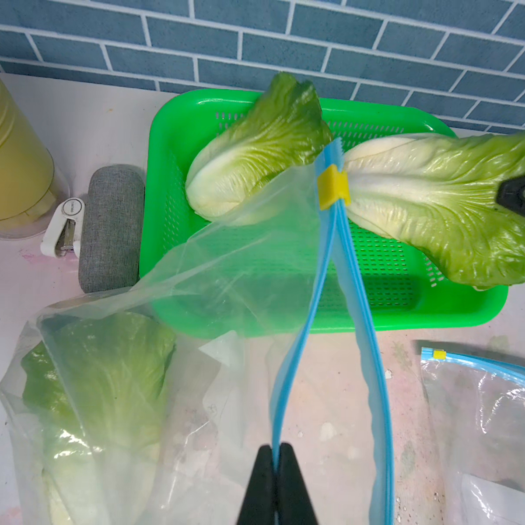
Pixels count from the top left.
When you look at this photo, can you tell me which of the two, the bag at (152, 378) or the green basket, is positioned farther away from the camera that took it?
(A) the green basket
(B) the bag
A
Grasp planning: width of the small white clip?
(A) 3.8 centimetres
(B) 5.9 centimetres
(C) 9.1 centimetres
A
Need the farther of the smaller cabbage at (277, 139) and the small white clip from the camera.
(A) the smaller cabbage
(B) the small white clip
B
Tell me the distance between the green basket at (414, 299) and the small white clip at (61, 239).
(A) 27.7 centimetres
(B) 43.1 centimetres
B
